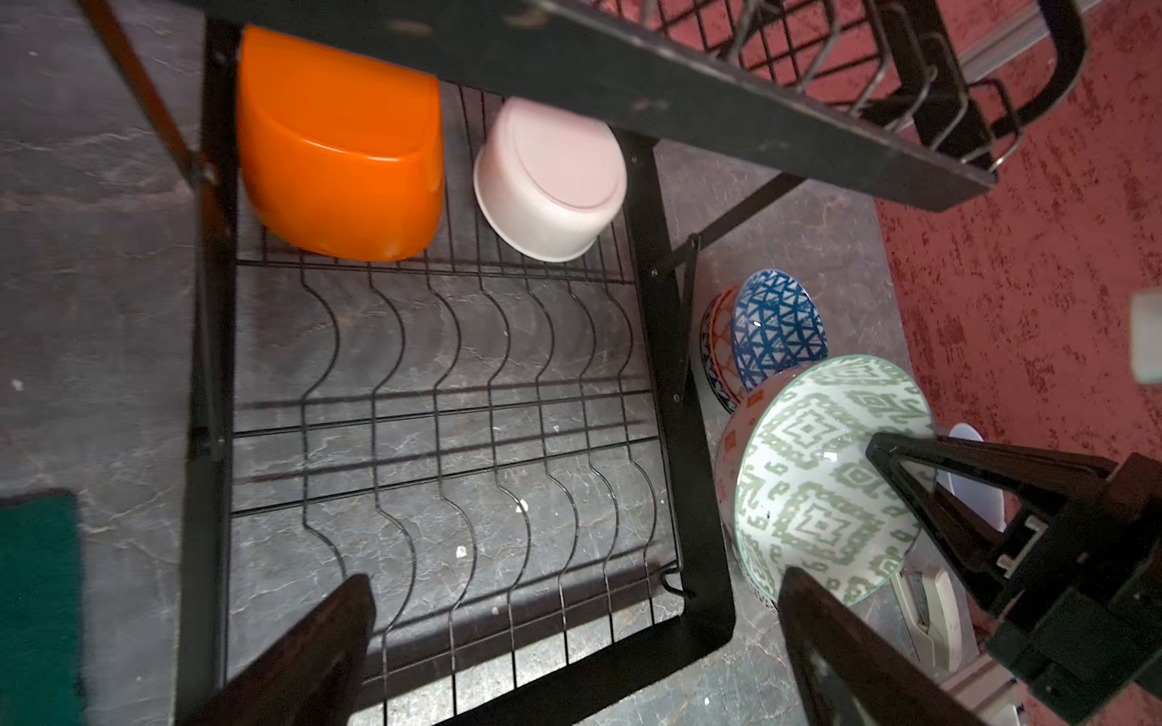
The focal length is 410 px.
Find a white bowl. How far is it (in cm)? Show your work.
Pixel: (551, 164)
Endpoints: (482, 149), (615, 214)
Span in the image = sqrt((615 - 482)^2 + (214 - 149)^2) = 148 px
Real span: about 9.9 cm
Depth = focal length * real span / span in the image = 410 * 9.9 / 148 = 27.4 cm
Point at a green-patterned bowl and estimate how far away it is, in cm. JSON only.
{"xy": [817, 515], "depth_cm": 23.4}
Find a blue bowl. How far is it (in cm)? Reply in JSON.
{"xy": [776, 328], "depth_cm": 36.7}
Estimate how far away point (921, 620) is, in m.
0.45
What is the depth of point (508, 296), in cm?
32.2
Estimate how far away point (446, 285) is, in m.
0.30
